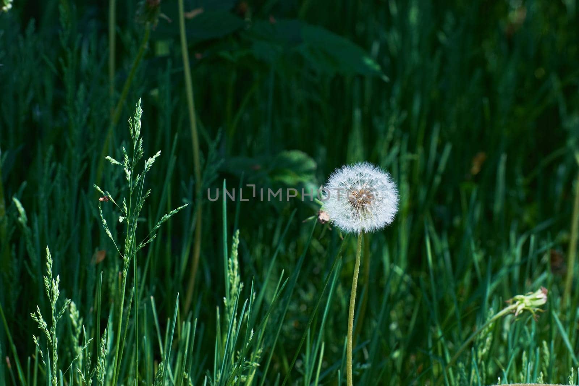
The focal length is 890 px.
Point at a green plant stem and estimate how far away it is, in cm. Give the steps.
Pixel: (121, 100)
Edges: (96, 183), (148, 24)
Apparent size = sqrt((148 - 96)^2 + (183 - 24)^2) = 167 px
Real size: about 12.0 cm
Distance from the camera = focal length * real size / apparent size = 890 * 12.0 / 167 = 64.0 cm
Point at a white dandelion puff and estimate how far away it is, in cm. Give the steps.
Pixel: (360, 198)
Edges: (324, 193), (397, 203)
Apparent size = sqrt((397 - 324)^2 + (203 - 193)^2) = 74 px
Real size: about 4.3 cm
Distance from the camera = focal length * real size / apparent size = 890 * 4.3 / 74 = 51.7 cm
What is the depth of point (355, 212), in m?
0.51
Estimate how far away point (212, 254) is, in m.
0.75
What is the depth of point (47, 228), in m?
0.61
